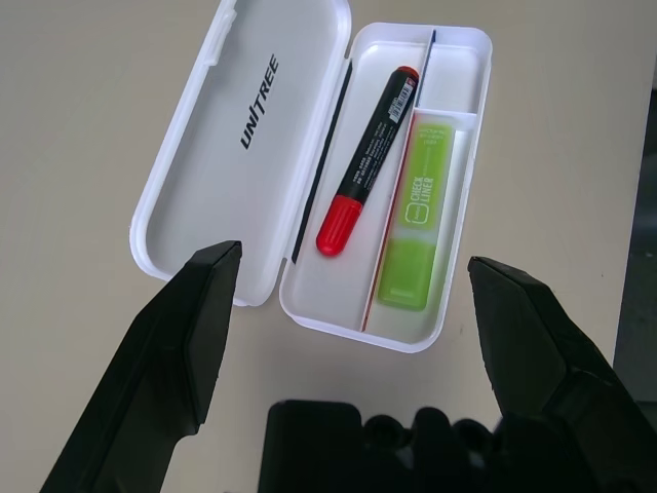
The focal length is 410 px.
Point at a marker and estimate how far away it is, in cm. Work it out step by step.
Location: (366, 154)
Edges: (324, 255), (411, 68)
Size in the image = sqrt((411 - 324)**2 + (255 - 68)**2) = 206 px
Real size ~ 12.6 cm
Depth = focal length * real size / size in the image = 410 * 12.6 / 206 = 25.1 cm
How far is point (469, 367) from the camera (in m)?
0.199
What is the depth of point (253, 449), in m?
0.208
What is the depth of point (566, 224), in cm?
21.1
